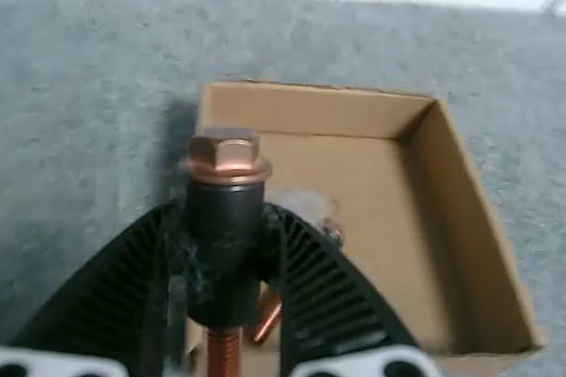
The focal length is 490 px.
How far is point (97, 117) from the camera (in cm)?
32.0
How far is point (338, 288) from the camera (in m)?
0.093
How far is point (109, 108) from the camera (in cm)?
32.7
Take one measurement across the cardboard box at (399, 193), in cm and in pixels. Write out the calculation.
Physical size ≈ 17.7 cm
Edges: (292, 86), (539, 332)
Apparent size = √((539 - 292)² + (332 - 86)²) = 349 px
